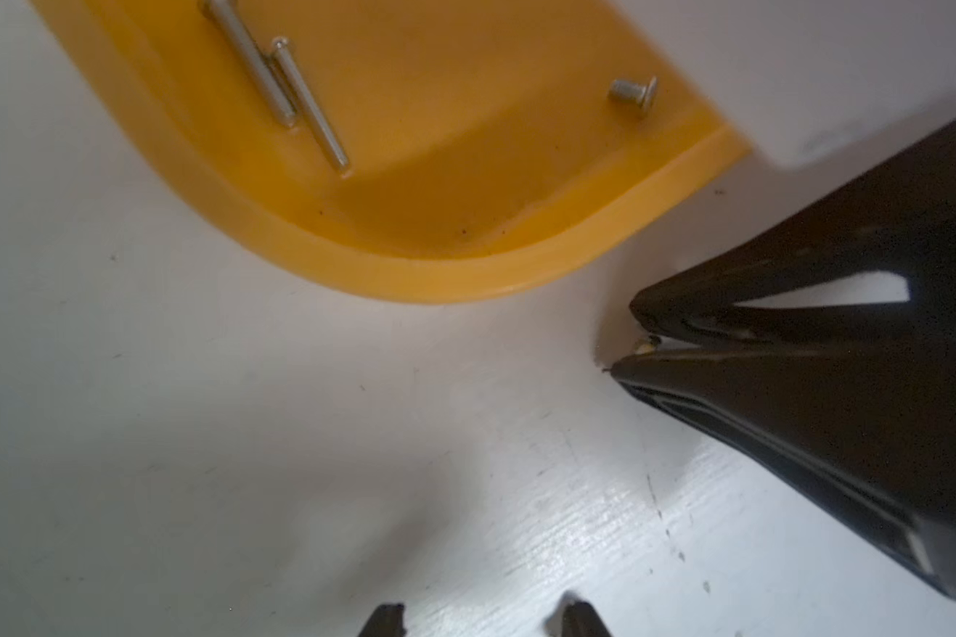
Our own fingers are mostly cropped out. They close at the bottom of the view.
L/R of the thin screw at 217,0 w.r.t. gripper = left
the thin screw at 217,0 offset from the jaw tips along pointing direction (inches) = 3.2
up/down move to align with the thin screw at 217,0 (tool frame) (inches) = 4.2 up
